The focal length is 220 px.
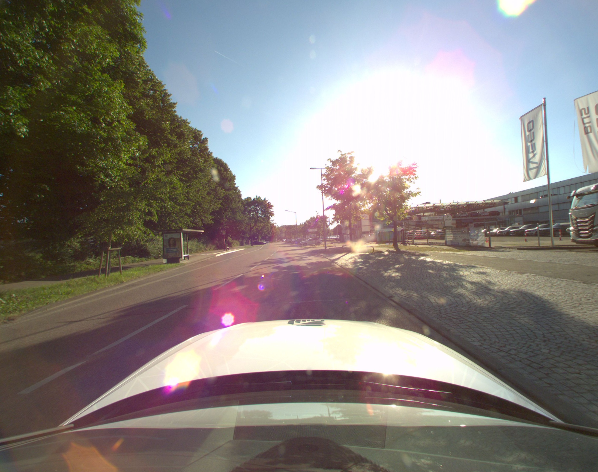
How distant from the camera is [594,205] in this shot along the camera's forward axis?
35.7ft

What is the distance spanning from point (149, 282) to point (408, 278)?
10.2m

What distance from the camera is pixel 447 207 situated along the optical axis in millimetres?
63121

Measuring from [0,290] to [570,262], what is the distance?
2062 cm

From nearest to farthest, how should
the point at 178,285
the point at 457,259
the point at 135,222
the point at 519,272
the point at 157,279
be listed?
the point at 519,272 < the point at 178,285 < the point at 135,222 < the point at 157,279 < the point at 457,259

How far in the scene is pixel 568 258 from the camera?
8.96 meters

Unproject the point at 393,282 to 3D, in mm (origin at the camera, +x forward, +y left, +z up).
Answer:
(6868, -2779, -1444)

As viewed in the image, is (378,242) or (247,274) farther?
(378,242)

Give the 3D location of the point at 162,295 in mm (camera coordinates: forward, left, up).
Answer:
(6673, 4195, -1794)

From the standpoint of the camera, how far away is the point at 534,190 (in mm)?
58212

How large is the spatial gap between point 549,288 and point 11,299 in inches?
543

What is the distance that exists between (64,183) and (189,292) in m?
13.6

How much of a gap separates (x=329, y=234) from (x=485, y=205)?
44861mm

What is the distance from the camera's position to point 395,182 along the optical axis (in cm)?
2178

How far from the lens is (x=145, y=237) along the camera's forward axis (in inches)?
391

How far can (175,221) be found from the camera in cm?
1696

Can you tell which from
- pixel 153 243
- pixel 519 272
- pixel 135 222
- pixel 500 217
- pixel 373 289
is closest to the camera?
pixel 373 289

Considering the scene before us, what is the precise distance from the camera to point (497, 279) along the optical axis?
20.5 feet

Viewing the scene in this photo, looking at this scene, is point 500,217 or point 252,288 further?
point 500,217

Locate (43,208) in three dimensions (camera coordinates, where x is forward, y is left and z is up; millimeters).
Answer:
(13614, 15799, 1567)

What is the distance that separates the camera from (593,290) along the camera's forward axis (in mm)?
4678

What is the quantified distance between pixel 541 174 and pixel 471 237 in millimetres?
5567

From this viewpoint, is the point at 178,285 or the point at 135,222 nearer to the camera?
the point at 178,285
